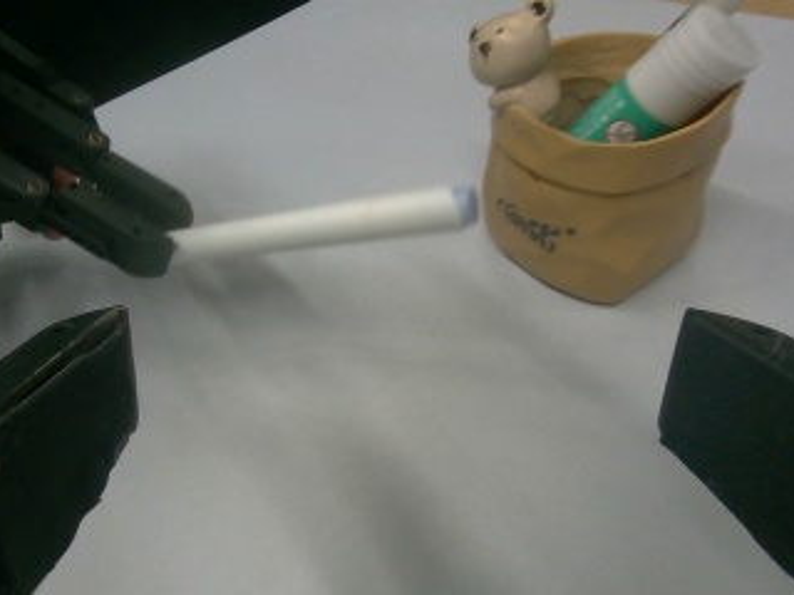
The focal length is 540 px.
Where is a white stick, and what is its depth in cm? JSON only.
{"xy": [440, 209], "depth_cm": 14.1}
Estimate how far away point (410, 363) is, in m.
0.22
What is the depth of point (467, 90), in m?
0.35
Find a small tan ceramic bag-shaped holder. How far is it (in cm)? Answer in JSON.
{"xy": [591, 204], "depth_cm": 18.1}
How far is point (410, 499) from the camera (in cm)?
18.3
